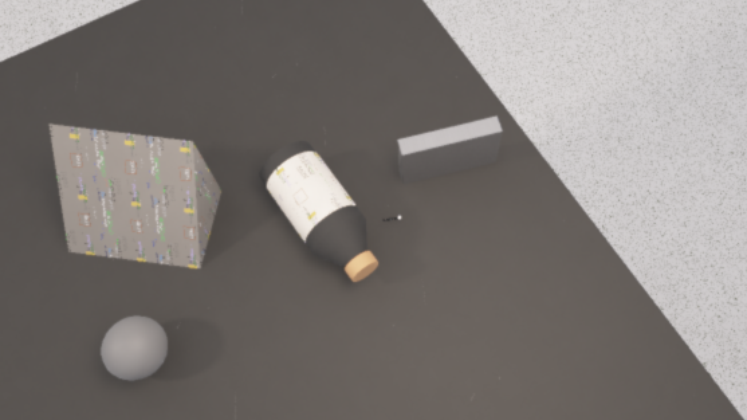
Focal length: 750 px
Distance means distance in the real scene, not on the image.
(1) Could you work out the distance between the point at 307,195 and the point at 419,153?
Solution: 11 cm
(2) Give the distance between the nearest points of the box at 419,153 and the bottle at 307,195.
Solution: 6 cm
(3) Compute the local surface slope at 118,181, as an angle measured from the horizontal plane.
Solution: 53°
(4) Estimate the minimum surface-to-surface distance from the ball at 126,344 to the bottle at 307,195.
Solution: 15 cm
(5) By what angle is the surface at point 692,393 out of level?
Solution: 0°
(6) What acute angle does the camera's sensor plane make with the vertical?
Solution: 68°
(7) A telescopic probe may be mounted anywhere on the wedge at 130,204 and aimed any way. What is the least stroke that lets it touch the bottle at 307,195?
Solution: 5 cm
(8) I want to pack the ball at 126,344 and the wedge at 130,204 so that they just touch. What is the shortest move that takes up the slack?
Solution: 6 cm
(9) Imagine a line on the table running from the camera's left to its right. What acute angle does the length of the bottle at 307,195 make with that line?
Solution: 55°
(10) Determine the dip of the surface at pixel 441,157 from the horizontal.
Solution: 90°
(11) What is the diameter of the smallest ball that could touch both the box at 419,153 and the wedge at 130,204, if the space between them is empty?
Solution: 19 cm
